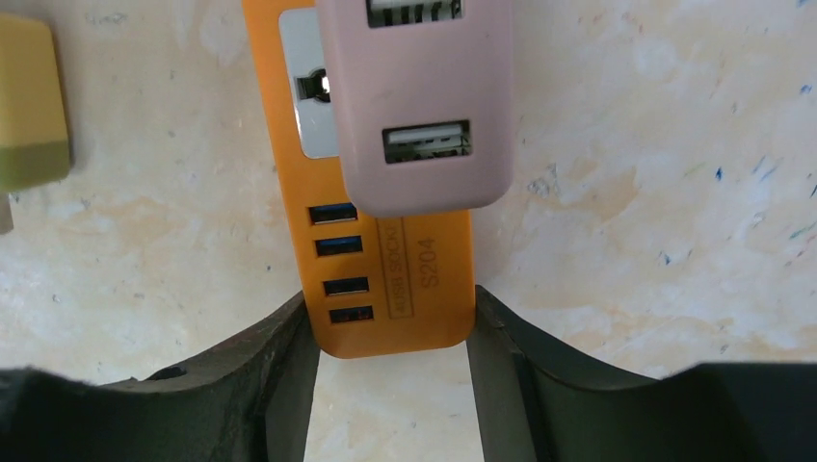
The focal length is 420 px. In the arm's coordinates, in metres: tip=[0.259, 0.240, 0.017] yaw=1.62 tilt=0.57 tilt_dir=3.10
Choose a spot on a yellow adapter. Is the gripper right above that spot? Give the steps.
Yellow adapter: pixel (383, 269)
Spot straight below the gripper: (397, 291)
Offset right in the picture ~ -0.005 m
Offset up in the picture ~ 0.020 m
Picture right, in the arm's axes = (cos(yaw), sin(yaw)) = (cos(1.62), sin(1.62)) = (-0.049, 0.999)
Picture up, in the arm's axes = (-sin(yaw), cos(yaw)) = (-0.999, -0.049)
Move = offset right * picture right + offset up * picture up = -0.005 * (-0.049, 0.999) + 0.020 * (-0.999, -0.049) = (-0.020, -0.006) m
New position = tip + move = (0.259, 0.240) + (-0.020, -0.006) = (0.239, 0.234) m
Distance to move = sqrt((-0.020)**2 + (-0.006)**2) = 0.021 m
Lined up (within 0.02 m)? 0.021 >= 0.02, so no
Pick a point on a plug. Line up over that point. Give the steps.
Plug: pixel (418, 53)
Spot straight below the gripper: (397, 291)
Offset right in the picture ~ 0.001 m
Offset up in the picture ~ 0.072 m
Picture right, in the arm's axes = (cos(yaw), sin(yaw)) = (cos(1.62), sin(1.62)) = (-0.049, 0.999)
Picture up, in the arm's axes = (-sin(yaw), cos(yaw)) = (-0.999, -0.049)
Move = offset right * picture right + offset up * picture up = 0.001 * (-0.049, 0.999) + 0.072 * (-0.999, -0.049) = (-0.072, -0.003) m
New position = tip + move = (0.259, 0.240) + (-0.072, -0.003) = (0.187, 0.237) m
Distance to move = sqrt((-0.072)**2 + (-0.003)**2) = 0.072 m
Already lined up (within 0.02 m)? 0.072 >= 0.02, so no
